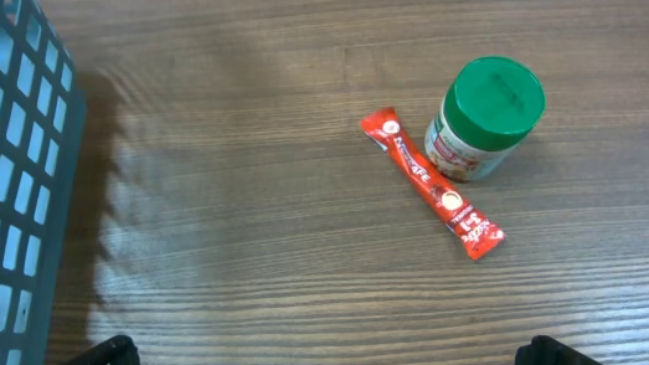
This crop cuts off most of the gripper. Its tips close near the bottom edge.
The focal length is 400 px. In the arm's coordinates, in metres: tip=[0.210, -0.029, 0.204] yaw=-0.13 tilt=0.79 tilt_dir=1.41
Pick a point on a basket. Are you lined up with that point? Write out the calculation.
Basket: pixel (9, 94)
Where the gripper would land, going straight down: (322, 355)
Offset right in the image ≈ -0.193 m
Offset up in the image ≈ 0.146 m
Image right, in the arm's axes = (cos(yaw), sin(yaw)) = (cos(-0.13), sin(-0.13)) = (0.992, -0.130)
Image up, in the arm's axes = (-sin(yaw), cos(yaw)) = (0.130, 0.992)
Move = offset right × image right + offset up × image up = -0.193 × (0.992, -0.130) + 0.146 × (0.130, 0.992) = (-0.172, 0.170) m
Goal = tip + move = (0.210, -0.029) + (-0.172, 0.170) = (0.038, 0.141) m
Distance to move = √((-0.172)² + 0.170²) = 0.242 m
Lined up (within 0.02 m)? 0.242 ≥ 0.02, so no
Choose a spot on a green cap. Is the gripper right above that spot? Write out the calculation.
Green cap: pixel (495, 101)
Where the gripper would land, going straight down: (322, 355)
Offset right in the image ≈ 0.118 m
Offset up in the image ≈ 0.170 m
Image right, in the arm's axes = (cos(yaw), sin(yaw)) = (cos(-0.13), sin(-0.13)) = (0.992, -0.130)
Image up, in the arm's axes = (-sin(yaw), cos(yaw)) = (0.130, 0.992)
Move = offset right × image right + offset up × image up = 0.118 × (0.992, -0.130) + 0.170 × (0.130, 0.992) = (0.139, 0.153) m
Goal = tip + move = (0.210, -0.029) + (0.139, 0.153) = (0.349, 0.124) m
Distance to move = √(0.139² + 0.153²) = 0.207 m
Lined up (within 0.02 m)? 0.207 ≥ 0.02, so no
